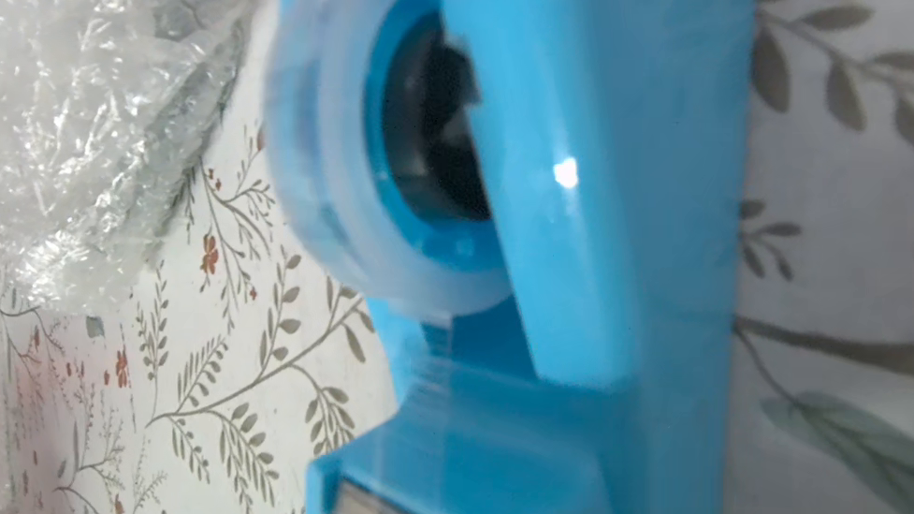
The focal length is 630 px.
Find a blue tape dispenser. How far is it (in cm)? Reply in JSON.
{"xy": [557, 155], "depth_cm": 6.4}
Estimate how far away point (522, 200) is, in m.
0.07
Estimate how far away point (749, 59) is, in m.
0.09
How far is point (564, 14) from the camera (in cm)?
6.1
